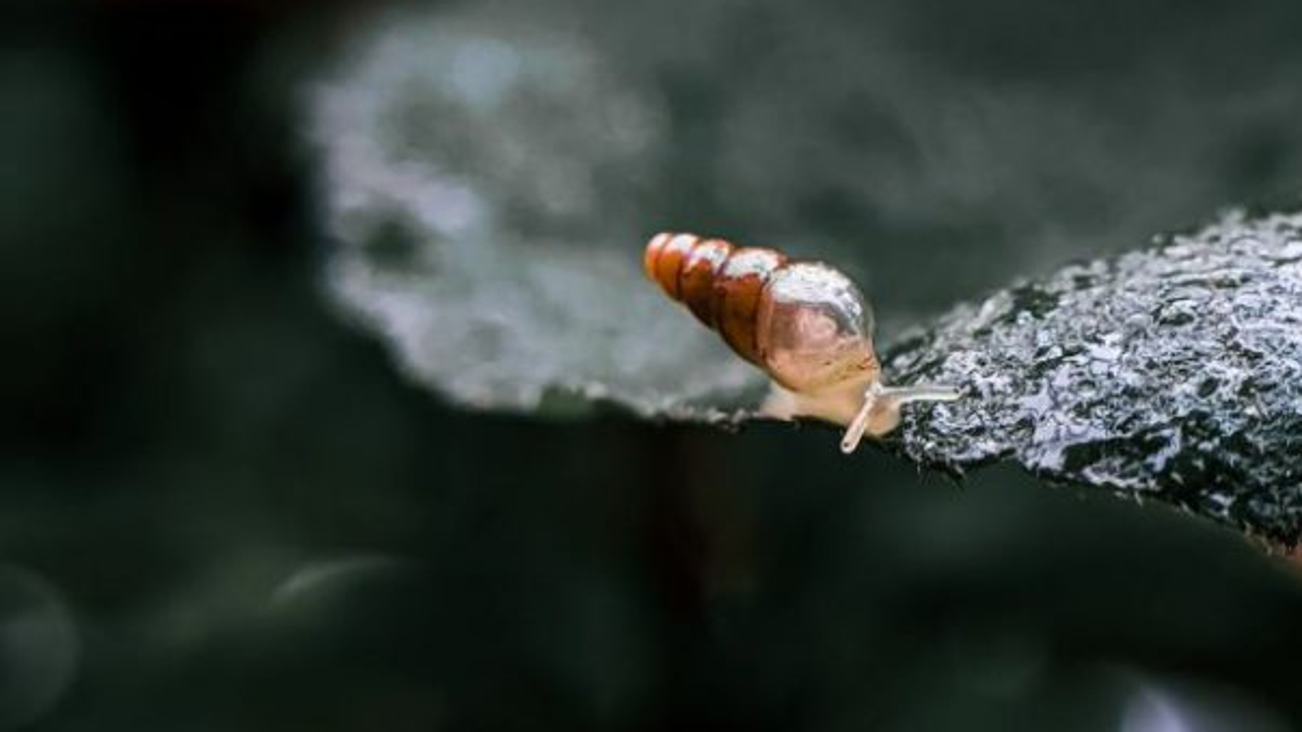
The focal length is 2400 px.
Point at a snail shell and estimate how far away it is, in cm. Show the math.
Pixel: (789, 329)
Endpoints: (657, 234), (897, 409)
Apparent span = sqrt((897 - 657)**2 + (409 - 234)**2) = 297 px
Physical span ~ 1.1 cm
Depth = focal length * physical span / apparent span = 2400 * 1.1 / 297 = 8.9 cm
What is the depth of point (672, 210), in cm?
11.6
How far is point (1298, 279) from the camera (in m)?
0.081
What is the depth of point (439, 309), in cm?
10.0
